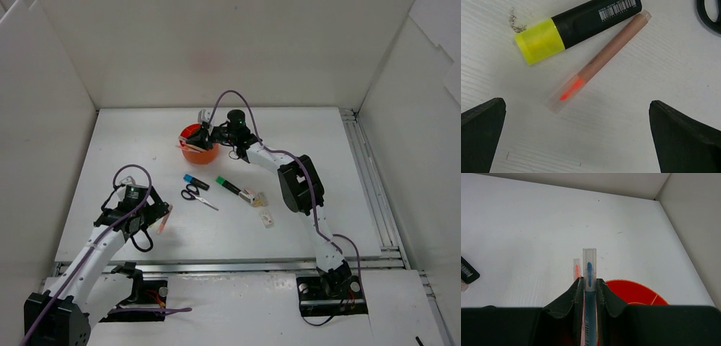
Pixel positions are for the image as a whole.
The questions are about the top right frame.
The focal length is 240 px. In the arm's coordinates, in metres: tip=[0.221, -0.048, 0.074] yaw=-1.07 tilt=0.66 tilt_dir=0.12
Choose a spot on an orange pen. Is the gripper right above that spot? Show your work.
Orange pen: pixel (599, 60)
Going straight down, the gripper lands at: (558, 76)
Gap right in the image ~ 0.035 m
Gap up in the image ~ 0.014 m
Image right, in the arm's axes = (cos(yaw), sin(yaw)) = (cos(-1.07), sin(-1.07)) = (0.480, -0.877)
Image up, in the arm's axes = (-sin(yaw), cos(yaw)) = (0.877, 0.480)
Move = gap right * image right + gap up * image up = 0.035 * (0.480, -0.877) + 0.014 * (0.877, 0.480) = (0.029, -0.024) m
New position = tip + move = (0.221, -0.048) + (0.029, -0.024) = (0.250, -0.072) m
Distance to move = sqrt(0.029**2 + (-0.024)**2) = 0.038 m
Lined up (within 0.02 m)? 0.038 >= 0.02, so no
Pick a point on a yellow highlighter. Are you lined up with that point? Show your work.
Yellow highlighter: pixel (575, 24)
Going straight down, the gripper lands at: (558, 76)
Gap right in the image ~ 0.011 m
Gap up in the image ~ 0.045 m
Image right, in the arm's axes = (cos(yaw), sin(yaw)) = (cos(-1.07), sin(-1.07)) = (0.480, -0.877)
Image up, in the arm's axes = (-sin(yaw), cos(yaw)) = (0.877, 0.480)
Move = gap right * image right + gap up * image up = 0.011 * (0.480, -0.877) + 0.045 * (0.877, 0.480) = (0.045, 0.012) m
New position = tip + move = (0.221, -0.048) + (0.045, 0.012) = (0.266, -0.036) m
Distance to move = sqrt(0.045**2 + 0.012**2) = 0.047 m
Lined up (within 0.02 m)? 0.047 >= 0.02, so no
